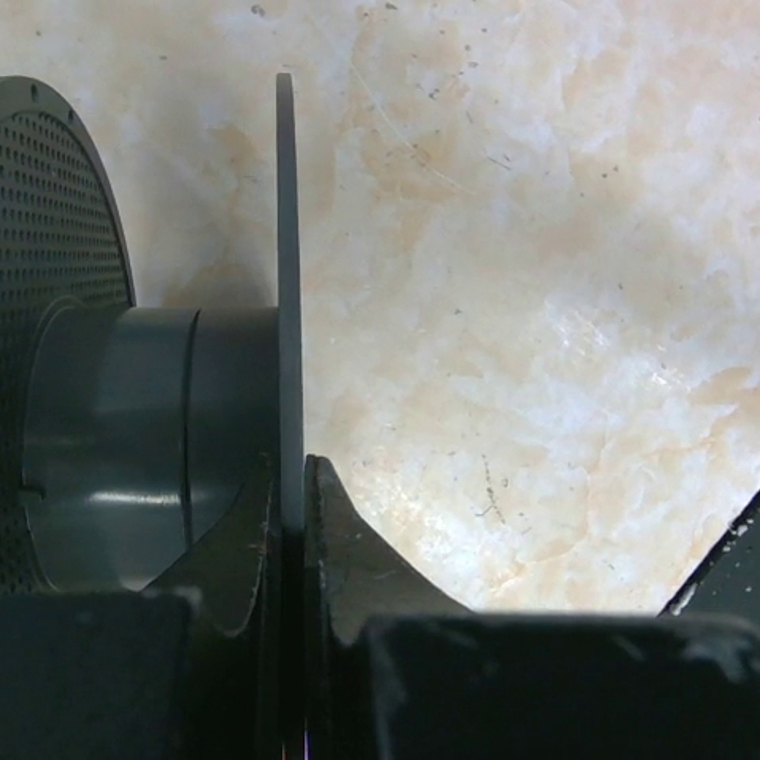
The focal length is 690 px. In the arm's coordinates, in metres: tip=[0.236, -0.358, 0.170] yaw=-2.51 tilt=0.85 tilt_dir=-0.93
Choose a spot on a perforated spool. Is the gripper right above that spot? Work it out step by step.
Perforated spool: pixel (2, 246)
Spot straight below the gripper: (301, 418)
Error right in the picture ≈ -0.066 m
Error up in the picture ≈ 0.049 m
Picture right, in the arm's axes = (cos(yaw), sin(yaw)) = (cos(-2.51), sin(-2.51)) = (-0.807, -0.590)
Picture up, in the arm's axes = (-sin(yaw), cos(yaw)) = (0.590, -0.807)
Move = error right × picture right + error up × picture up = -0.066 × (-0.807, -0.590) + 0.049 × (0.590, -0.807) = (0.082, -0.001) m
Target = tip + move = (0.236, -0.358) + (0.082, -0.001) = (0.318, -0.359) m
Length of the move = √(0.082² + (-0.001)²) = 0.082 m
Lined up (within 0.02 m)? 0.082 ≥ 0.02, so no
